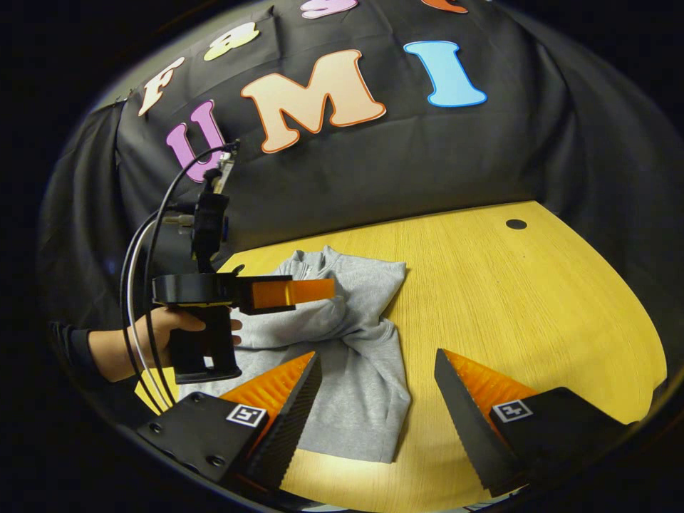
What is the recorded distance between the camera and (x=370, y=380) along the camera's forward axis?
252mm

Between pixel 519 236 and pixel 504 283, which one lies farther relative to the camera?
pixel 519 236

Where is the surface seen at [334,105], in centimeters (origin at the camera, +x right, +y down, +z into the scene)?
(-4.1, -46.9, 50.4)

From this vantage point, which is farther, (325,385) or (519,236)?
(519,236)

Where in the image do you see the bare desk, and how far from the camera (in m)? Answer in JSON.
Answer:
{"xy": [526, 299], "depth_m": 0.264}

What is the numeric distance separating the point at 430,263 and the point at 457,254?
0.064 metres

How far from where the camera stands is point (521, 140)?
1.339ft

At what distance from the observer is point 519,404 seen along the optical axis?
53mm

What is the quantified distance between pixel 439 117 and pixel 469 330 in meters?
0.576

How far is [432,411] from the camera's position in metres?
0.189

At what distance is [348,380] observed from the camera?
263mm

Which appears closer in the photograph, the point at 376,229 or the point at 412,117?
the point at 412,117

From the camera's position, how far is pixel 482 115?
0.412m

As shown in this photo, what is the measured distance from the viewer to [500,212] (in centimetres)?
50.6

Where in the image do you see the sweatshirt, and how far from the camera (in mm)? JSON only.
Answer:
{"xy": [355, 356], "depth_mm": 294}

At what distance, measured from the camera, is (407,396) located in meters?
0.211

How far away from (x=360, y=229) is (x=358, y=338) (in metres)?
0.452

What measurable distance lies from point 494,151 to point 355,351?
639 mm

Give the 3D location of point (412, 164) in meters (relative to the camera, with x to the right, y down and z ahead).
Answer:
(0.181, -0.287, 0.555)
